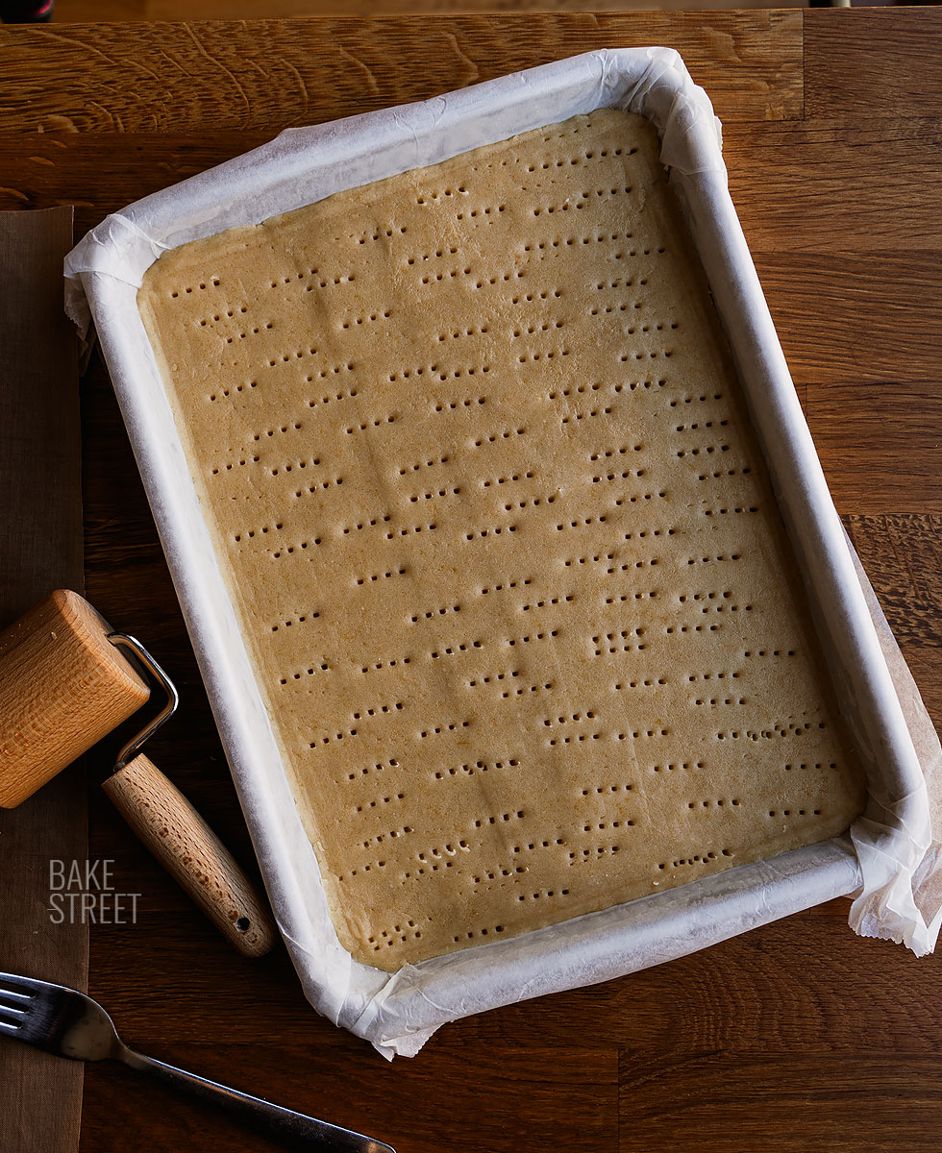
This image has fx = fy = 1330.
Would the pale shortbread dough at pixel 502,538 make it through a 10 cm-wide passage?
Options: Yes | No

No

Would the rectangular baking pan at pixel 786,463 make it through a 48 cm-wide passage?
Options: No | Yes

Yes

